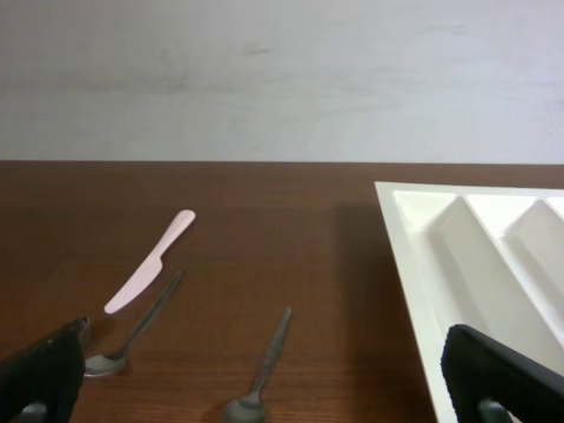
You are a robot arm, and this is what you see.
### camera to the point at (145, 311) distance pls
Roughly is fine.
around 0.33 metres

### camera to the point at (132, 87) distance pls
Roughly is fine.
around 0.56 metres

### camera to the point at (147, 86) distance pls
Roughly is fine.
around 0.56 metres

